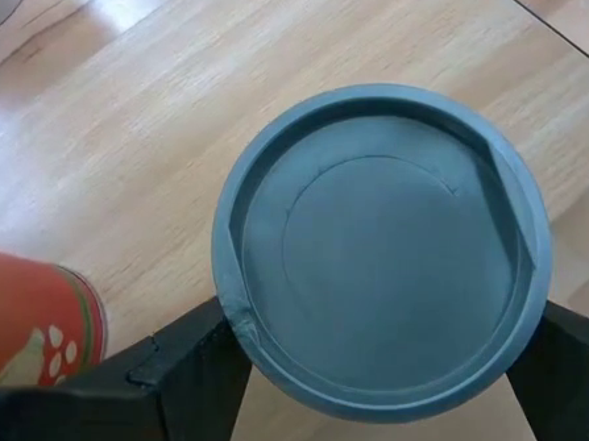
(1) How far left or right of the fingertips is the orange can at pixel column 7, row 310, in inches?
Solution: Approximately 4.1 in to the left.
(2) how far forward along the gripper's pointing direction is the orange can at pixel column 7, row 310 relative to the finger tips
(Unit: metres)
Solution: 0.009 m ahead.
